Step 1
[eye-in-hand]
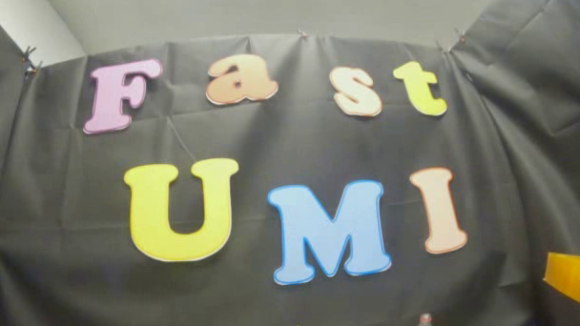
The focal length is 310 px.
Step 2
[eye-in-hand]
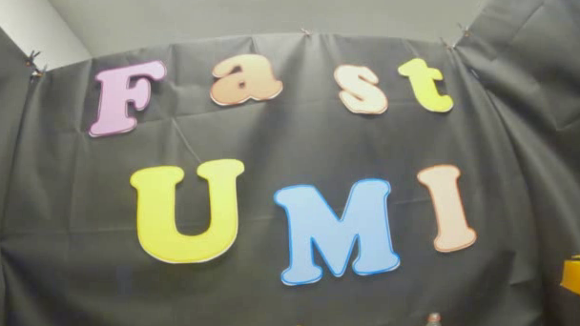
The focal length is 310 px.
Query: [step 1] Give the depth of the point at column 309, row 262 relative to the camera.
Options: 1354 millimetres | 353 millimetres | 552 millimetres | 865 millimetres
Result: 865 millimetres
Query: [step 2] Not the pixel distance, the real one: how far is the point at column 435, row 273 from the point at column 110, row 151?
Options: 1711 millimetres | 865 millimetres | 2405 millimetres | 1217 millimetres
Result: 1217 millimetres
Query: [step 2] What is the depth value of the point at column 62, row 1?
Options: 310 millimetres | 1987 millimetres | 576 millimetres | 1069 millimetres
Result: 1987 millimetres
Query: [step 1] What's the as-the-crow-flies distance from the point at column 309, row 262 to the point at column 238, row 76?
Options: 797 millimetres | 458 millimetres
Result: 797 millimetres
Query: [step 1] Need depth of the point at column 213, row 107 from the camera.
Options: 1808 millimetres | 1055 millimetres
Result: 1055 millimetres
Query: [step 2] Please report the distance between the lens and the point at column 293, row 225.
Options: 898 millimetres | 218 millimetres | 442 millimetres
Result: 898 millimetres
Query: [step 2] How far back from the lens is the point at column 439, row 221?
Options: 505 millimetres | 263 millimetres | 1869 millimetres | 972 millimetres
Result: 972 millimetres
